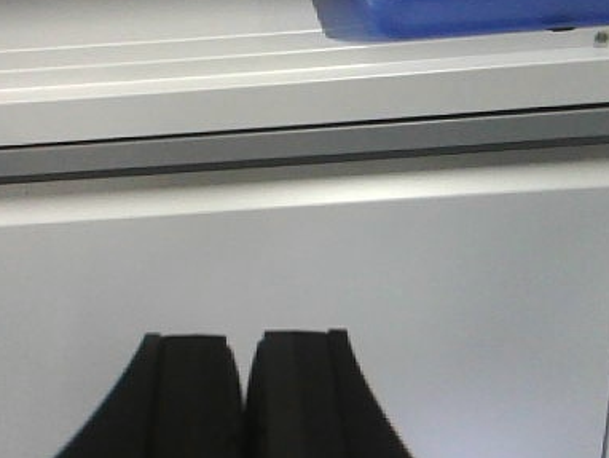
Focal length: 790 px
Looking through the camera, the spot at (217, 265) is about 46cm away.
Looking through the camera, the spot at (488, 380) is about 53cm away.
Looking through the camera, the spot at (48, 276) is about 46cm away.
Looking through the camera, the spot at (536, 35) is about 45cm away.
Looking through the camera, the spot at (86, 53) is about 48cm away.
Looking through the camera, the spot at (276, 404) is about 9cm away.
